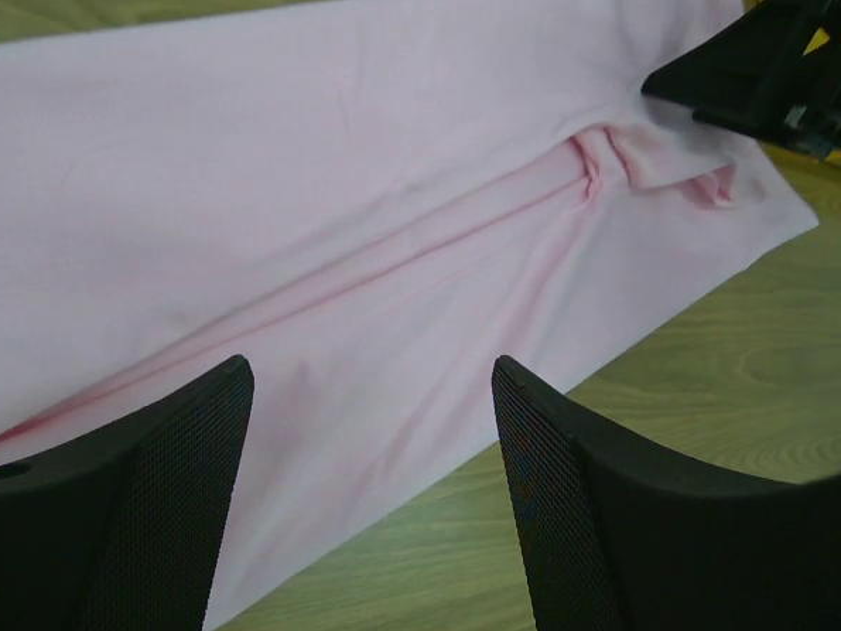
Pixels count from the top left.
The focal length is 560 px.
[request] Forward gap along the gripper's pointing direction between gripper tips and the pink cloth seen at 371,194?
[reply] 13 centimeters
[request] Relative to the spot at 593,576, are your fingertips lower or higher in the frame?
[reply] higher
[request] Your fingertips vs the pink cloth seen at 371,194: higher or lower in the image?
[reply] lower
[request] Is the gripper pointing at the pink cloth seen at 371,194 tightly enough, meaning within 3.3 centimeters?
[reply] no
